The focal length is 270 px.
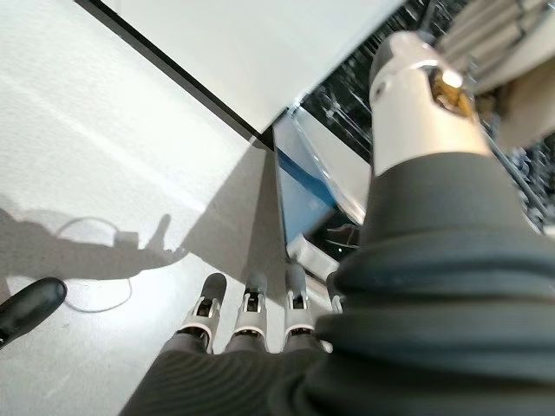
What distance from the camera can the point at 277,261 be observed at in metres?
0.756

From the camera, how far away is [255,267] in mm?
726

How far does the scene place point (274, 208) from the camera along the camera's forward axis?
0.765 metres

